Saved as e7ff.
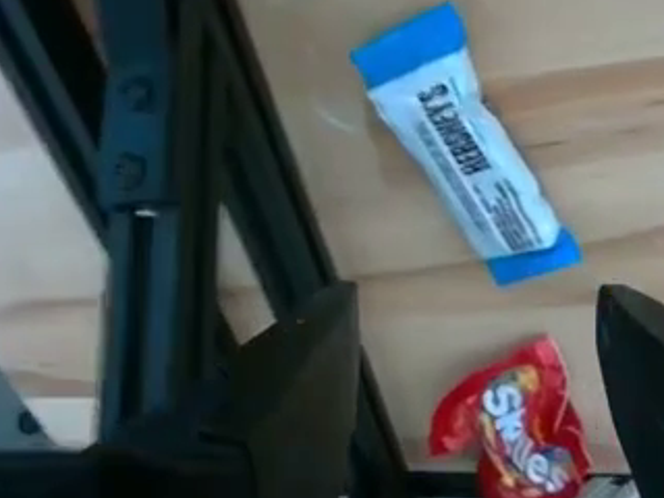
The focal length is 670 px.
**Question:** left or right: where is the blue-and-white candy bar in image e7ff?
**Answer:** right

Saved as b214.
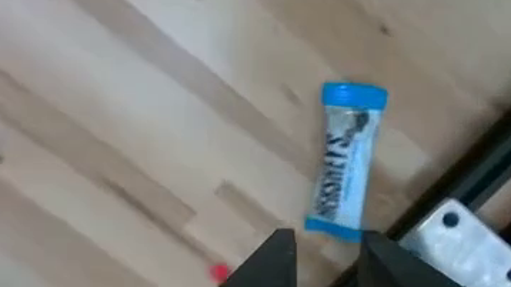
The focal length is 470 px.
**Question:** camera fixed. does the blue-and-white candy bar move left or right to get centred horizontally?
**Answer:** left

